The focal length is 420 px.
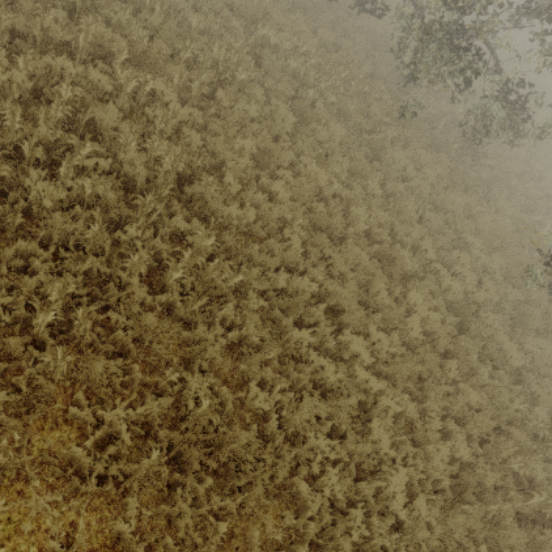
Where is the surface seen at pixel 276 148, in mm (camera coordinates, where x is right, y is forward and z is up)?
(-25, 9159, 2797)

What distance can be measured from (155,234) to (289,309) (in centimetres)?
265

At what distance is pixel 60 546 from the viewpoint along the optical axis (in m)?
4.08

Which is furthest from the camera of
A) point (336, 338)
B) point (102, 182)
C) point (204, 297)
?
point (336, 338)

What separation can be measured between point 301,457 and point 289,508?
67cm

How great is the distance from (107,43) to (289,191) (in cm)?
474

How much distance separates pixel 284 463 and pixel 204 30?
420 inches

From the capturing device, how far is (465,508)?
275 inches

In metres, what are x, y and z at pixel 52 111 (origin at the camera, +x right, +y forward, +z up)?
(-3.46, 6.14, 2.54)

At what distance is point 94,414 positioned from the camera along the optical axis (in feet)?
16.1

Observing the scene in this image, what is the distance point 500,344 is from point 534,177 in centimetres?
1357

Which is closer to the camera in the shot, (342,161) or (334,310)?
(334,310)

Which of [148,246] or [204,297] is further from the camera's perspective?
[148,246]

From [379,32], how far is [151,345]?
20.1m

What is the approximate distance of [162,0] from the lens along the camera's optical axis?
9.71 metres

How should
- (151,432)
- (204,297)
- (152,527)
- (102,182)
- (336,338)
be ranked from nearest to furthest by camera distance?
1. (152,527)
2. (151,432)
3. (204,297)
4. (102,182)
5. (336,338)

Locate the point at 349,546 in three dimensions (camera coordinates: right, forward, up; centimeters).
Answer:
(91, 548, -343)

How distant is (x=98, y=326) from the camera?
5.48m

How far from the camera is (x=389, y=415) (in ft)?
23.2

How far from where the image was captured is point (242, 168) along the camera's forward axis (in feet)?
27.2

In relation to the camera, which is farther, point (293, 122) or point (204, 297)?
point (293, 122)

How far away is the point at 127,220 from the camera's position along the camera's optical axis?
6.35m

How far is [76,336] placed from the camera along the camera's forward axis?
521cm
